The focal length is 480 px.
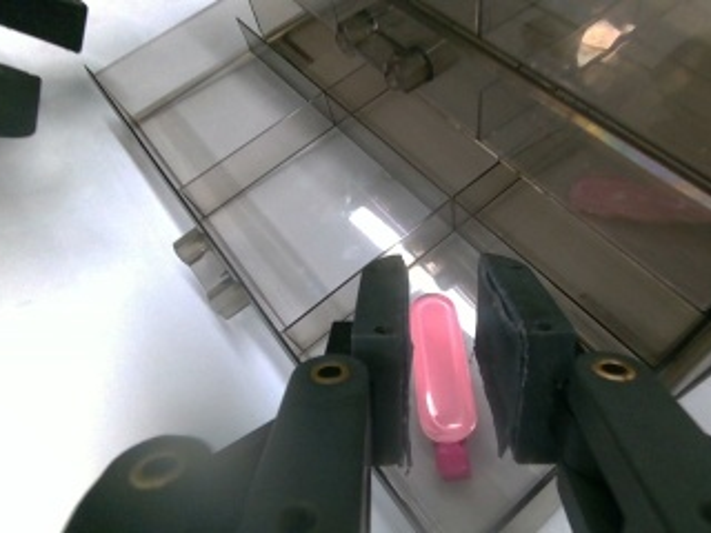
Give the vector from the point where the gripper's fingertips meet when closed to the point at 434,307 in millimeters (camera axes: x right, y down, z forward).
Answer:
(2, 5, 18)

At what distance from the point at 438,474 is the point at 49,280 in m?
0.158

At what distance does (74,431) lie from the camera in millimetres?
157

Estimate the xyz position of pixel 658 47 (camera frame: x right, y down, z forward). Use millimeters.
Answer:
(47, -34, 71)

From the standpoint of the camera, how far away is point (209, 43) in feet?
0.825

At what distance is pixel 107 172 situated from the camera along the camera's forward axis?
0.708ft

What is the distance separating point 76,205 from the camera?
0.688ft

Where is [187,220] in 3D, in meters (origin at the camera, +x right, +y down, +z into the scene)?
(-0.064, -0.018, 0.192)

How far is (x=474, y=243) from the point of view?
159 millimetres

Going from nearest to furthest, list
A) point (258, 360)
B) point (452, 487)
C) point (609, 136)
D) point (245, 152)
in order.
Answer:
point (609, 136)
point (452, 487)
point (258, 360)
point (245, 152)

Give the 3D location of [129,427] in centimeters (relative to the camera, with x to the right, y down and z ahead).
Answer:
(-6.8, 4.9, 15.4)

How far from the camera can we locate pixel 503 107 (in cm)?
11.4

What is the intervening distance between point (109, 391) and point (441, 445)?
0.352 feet

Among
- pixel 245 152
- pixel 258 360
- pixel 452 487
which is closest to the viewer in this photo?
pixel 452 487

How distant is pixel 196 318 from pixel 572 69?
0.445 ft

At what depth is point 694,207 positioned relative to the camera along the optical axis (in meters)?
0.082

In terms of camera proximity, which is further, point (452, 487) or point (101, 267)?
point (101, 267)

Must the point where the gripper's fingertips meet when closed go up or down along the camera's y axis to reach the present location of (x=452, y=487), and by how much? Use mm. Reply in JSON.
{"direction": "down", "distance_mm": 52}

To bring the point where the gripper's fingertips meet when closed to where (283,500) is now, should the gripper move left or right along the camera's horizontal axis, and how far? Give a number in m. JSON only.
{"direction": "left", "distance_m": 0.026}

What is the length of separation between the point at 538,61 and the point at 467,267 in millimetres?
74

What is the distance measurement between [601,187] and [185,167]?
0.165 m

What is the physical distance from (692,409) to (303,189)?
14.5 centimetres

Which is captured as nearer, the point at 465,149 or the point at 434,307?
the point at 434,307

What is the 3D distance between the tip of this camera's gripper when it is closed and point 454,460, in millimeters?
45

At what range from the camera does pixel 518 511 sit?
117 millimetres

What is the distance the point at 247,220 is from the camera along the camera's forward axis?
0.186 metres

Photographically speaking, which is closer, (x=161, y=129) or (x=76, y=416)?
(x=76, y=416)
